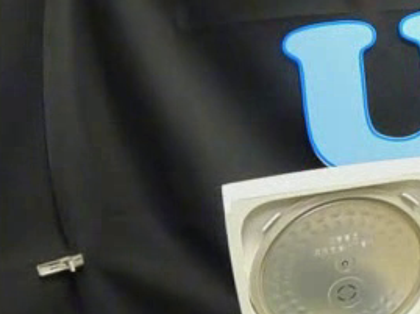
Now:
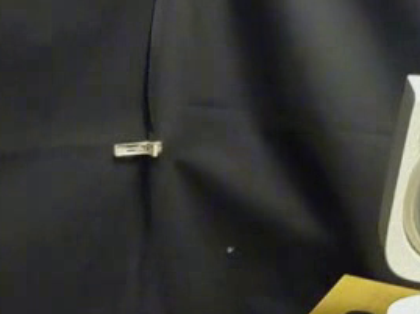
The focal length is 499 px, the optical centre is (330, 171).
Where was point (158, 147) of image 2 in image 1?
[78, 260]
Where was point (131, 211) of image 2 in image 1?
out of view
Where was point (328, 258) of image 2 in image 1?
out of view
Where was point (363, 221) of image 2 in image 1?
hidden
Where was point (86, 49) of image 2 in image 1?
out of view
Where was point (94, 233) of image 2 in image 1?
out of view
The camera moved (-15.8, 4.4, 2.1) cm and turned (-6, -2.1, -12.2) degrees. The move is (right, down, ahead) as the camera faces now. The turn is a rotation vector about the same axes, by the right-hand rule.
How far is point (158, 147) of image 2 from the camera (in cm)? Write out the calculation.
Same point in image 1: (78, 260)
Lens distortion: too large to triangulate
Depth by eye ≈ 90.6 cm
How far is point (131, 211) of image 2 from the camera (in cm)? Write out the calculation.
Same point in image 1: out of view, so can't triangulate
Depth by eye ≈ 88.3 cm
